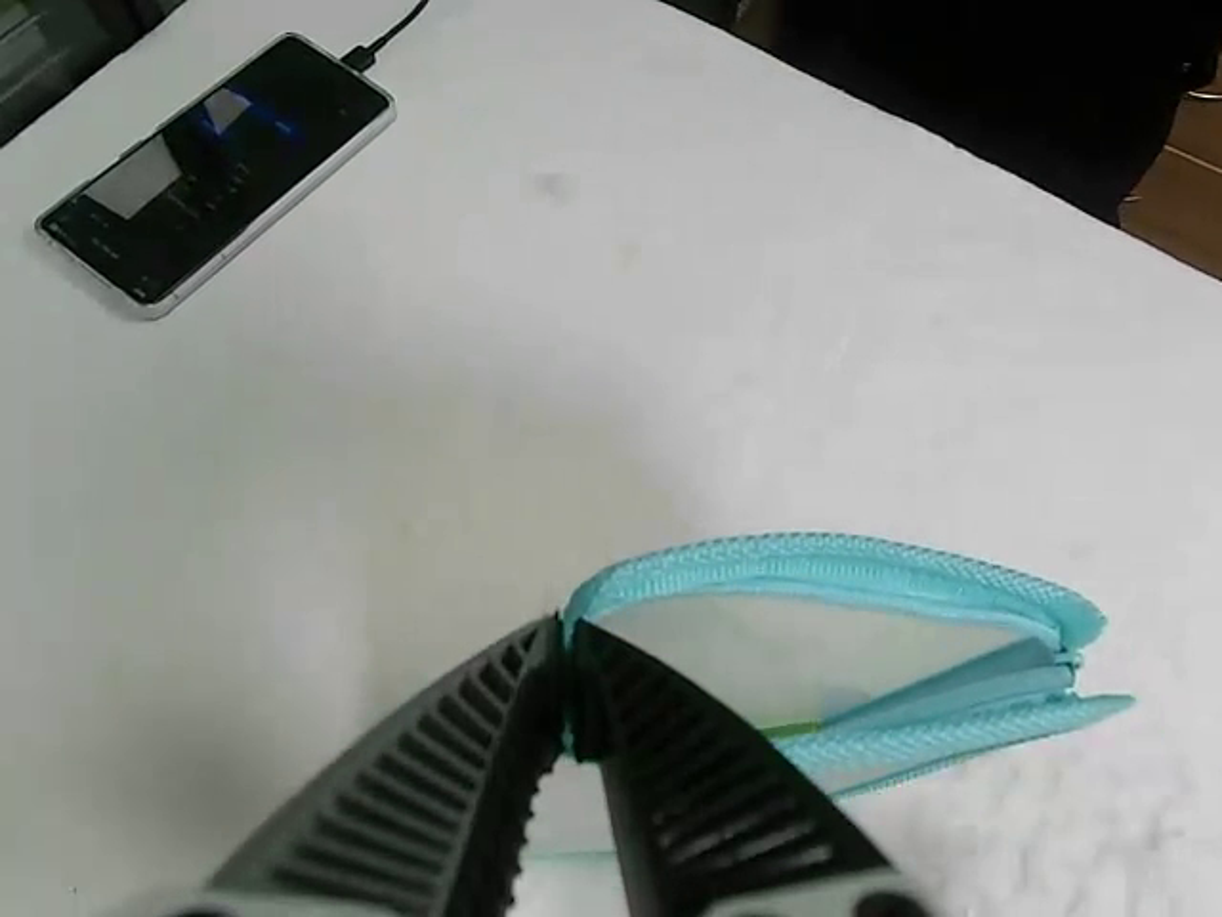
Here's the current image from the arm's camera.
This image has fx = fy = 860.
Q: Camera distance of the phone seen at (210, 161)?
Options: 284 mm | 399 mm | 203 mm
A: 399 mm
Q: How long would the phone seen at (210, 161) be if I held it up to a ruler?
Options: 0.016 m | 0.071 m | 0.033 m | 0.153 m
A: 0.153 m
